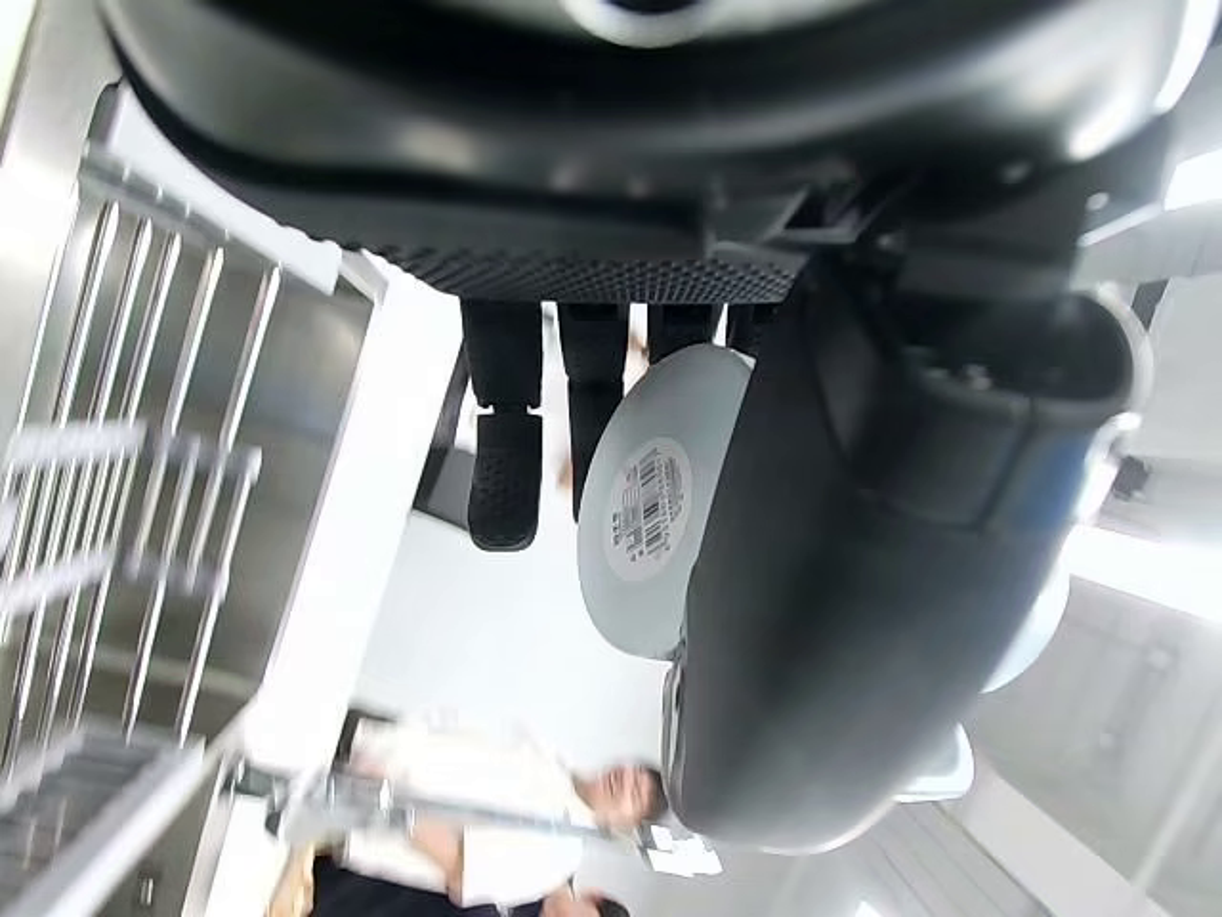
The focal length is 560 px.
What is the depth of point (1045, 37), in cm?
3.5
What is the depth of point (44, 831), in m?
0.289
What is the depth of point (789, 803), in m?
0.068
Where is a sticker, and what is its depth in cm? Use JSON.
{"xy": [652, 491], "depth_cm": 10.8}
